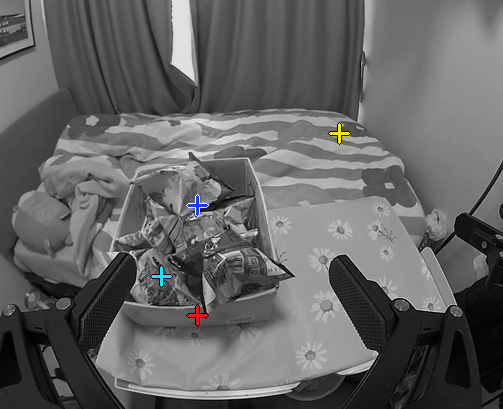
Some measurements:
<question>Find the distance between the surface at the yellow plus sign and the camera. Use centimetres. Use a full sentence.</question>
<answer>The surface at the yellow plus sign sits 117.8cm from the camera.</answer>
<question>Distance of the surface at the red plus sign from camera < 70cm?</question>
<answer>Yes</answer>
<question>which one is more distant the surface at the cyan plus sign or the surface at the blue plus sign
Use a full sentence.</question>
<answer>From the camera's viewpoint, the farther of the surface at the cyan plus sign and the surface at the blue plus sign is the surface at the blue plus sign.</answer>
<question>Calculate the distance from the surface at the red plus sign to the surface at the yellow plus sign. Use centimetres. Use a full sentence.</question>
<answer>The 3D distance between the surface at the red plus sign and the surface at the yellow plus sign comes to 119.4cm.</answer>
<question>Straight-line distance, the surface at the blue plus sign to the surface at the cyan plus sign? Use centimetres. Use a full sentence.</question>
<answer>distance from the surface at the blue plus sign to the surface at the cyan plus sign is roughly 13.9cm</answer>
